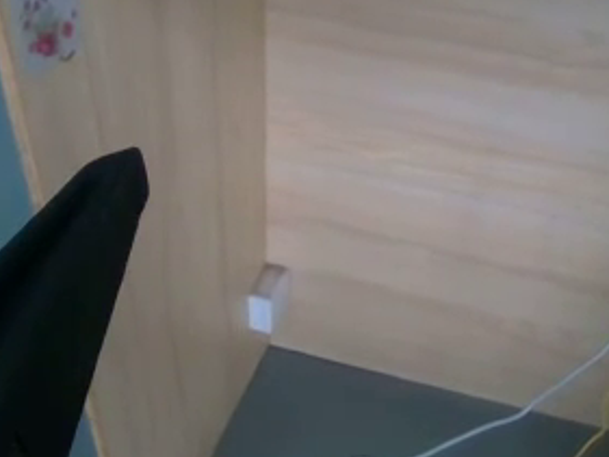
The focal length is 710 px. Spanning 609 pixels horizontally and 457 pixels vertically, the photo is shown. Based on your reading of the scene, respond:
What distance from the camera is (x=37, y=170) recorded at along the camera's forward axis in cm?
62.7

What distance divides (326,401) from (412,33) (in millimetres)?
613

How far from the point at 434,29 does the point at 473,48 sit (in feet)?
0.170

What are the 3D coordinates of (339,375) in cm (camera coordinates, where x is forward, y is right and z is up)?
(118.4, 5.8, -24.5)

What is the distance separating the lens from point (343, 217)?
1.022 metres

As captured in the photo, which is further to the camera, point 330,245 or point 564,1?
point 330,245

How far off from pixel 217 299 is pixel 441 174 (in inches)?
13.71

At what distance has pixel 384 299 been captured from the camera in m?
1.097

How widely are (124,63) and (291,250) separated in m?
0.481

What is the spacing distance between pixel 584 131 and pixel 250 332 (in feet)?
1.922

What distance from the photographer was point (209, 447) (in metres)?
1.100

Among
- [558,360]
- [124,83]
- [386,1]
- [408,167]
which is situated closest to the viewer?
[124,83]

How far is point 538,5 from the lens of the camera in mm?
764

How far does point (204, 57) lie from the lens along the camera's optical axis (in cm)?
77.8

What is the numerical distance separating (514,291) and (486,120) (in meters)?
0.282

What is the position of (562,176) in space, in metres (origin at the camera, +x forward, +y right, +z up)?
(0.879, 0.329, 0.065)

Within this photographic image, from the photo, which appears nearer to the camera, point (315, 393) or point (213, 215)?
point (213, 215)

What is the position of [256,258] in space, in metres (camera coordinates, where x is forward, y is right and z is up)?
(1.079, -0.071, -0.046)

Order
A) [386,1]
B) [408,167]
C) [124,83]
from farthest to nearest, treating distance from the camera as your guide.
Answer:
1. [408,167]
2. [386,1]
3. [124,83]

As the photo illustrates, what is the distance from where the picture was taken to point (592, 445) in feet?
3.537

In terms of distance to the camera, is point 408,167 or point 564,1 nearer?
point 564,1

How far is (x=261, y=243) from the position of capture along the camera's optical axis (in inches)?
42.20

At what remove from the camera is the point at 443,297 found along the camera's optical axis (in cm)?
105.7
